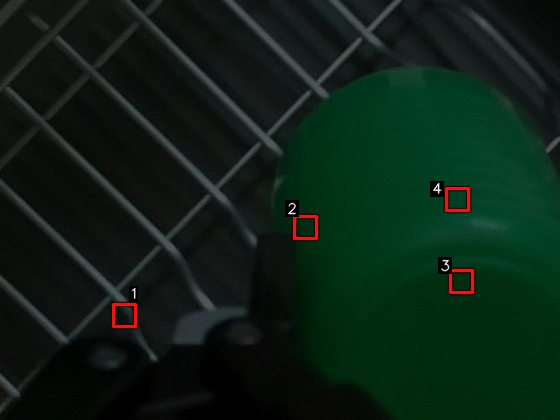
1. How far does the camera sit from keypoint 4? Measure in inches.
Approx. 5.9 inches
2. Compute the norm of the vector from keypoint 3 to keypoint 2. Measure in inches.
Approx. 1.5 inches
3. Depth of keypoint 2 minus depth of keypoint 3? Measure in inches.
Approx. 1.0 inches
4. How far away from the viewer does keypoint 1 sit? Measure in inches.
Approx. 14.6 inches
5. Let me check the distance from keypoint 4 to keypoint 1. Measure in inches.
Approx. 9.8 inches
